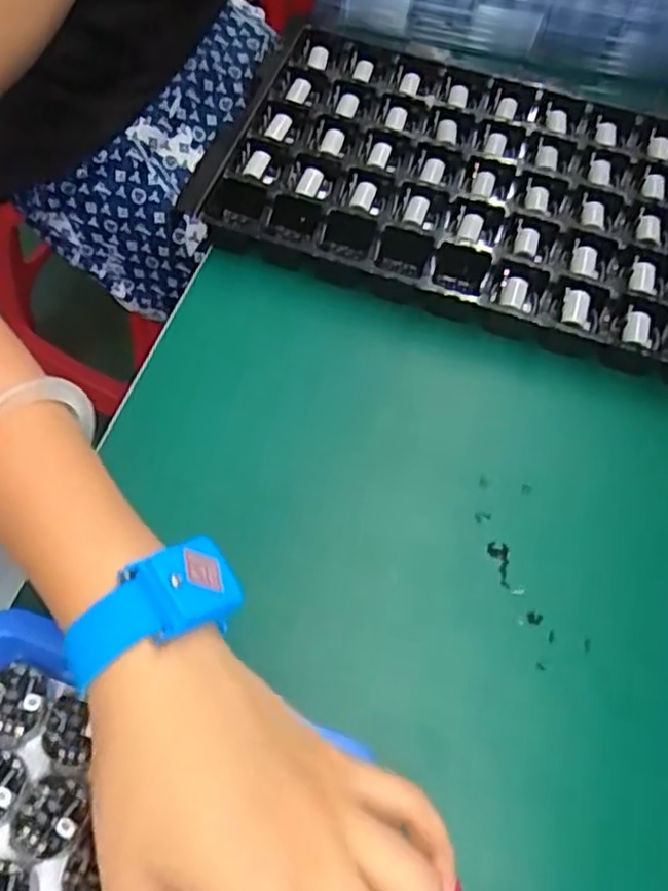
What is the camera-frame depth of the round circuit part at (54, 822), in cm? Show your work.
Edges: (74, 778), (25, 855)
True size parallel to the image plane ≈ 3.3 cm
Size in pixels = √((74 − 25)² + (855 − 778)²) = 91 px
Focal length ≈ 770 px
Depth = focal length × true size / size in pixels = 770 × 3.3 / 91 = 27.9 cm
